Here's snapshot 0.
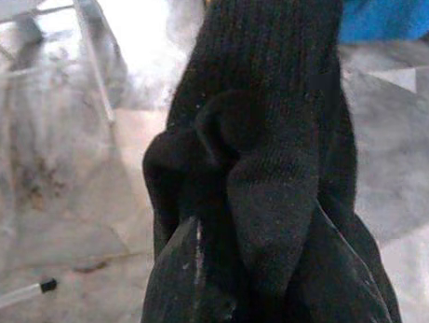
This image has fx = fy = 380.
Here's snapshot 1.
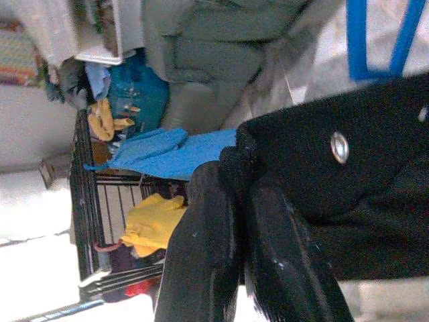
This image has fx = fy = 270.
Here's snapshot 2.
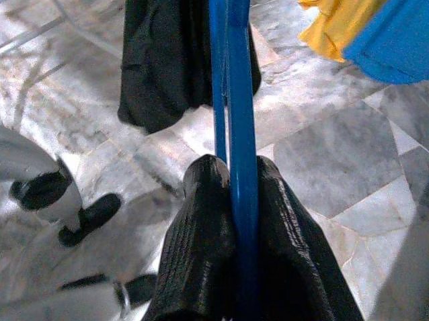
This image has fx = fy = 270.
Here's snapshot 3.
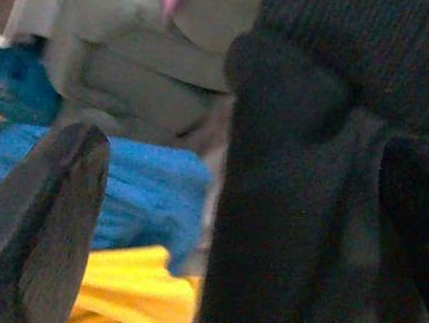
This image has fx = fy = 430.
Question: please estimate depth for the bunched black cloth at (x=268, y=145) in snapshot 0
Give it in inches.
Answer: 2.5 inches

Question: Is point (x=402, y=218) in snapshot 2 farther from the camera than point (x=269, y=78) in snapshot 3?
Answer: yes

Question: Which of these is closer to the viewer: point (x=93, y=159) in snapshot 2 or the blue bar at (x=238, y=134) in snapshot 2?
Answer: the blue bar at (x=238, y=134) in snapshot 2

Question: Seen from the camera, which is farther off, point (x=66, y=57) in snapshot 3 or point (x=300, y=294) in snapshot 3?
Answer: point (x=66, y=57) in snapshot 3

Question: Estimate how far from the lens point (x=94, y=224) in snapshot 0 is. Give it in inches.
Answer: 35.4 inches

